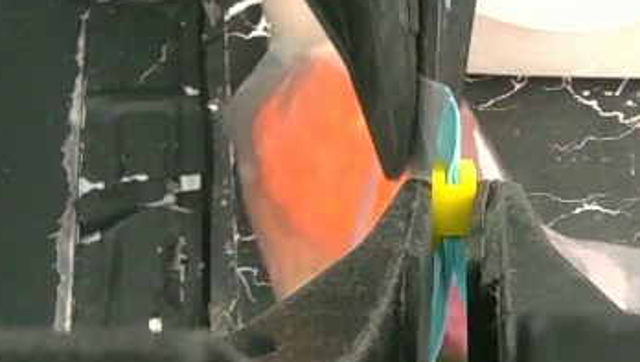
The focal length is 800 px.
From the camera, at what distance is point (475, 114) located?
1.528 feet

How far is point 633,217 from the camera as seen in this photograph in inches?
17.55

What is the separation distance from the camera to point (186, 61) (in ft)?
1.559

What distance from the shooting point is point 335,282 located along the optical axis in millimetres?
99

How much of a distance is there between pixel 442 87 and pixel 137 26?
0.361 meters

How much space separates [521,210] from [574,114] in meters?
0.364

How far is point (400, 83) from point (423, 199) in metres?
0.028

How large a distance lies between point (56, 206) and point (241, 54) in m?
0.125

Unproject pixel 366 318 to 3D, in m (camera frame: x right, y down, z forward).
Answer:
(0.005, 0.014, 0.086)

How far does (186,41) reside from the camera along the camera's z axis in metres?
0.479

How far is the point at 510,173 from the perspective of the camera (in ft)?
1.489

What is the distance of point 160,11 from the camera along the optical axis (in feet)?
1.588

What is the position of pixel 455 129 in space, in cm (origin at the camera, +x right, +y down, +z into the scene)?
(2.5, -0.9, 14.7)

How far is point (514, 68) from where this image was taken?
0.450 m

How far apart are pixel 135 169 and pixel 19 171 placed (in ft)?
0.182

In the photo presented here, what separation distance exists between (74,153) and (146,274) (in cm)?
7.6

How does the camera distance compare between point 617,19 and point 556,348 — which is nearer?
point 556,348

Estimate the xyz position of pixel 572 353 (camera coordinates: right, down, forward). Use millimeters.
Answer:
(12, 8, 36)

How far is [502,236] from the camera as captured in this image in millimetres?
112
